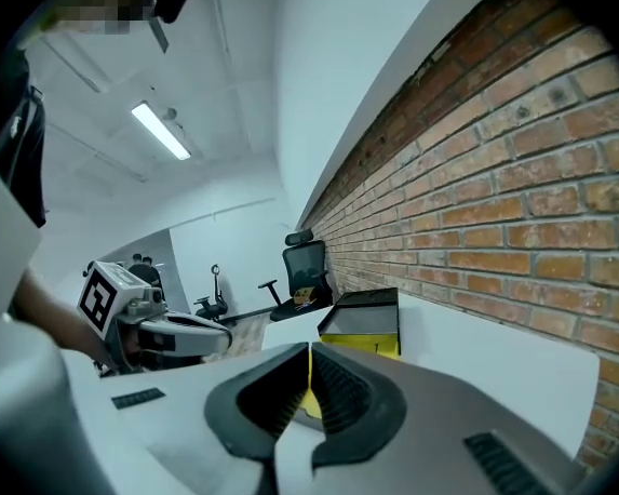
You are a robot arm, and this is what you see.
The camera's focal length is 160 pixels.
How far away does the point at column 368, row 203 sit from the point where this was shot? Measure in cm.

The camera is 77.4 centimeters from the point at column 368, row 203.

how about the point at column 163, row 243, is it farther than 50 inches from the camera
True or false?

True

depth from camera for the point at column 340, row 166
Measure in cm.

It's roughly 95.5 centimeters from the lens.

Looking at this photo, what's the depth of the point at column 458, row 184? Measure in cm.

About 32.0 centimeters from the camera.

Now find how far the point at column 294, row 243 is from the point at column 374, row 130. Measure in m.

It comes to 1.362 meters.

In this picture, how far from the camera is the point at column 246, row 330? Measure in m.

The camera is 2.336 meters from the point at column 246, row 330.

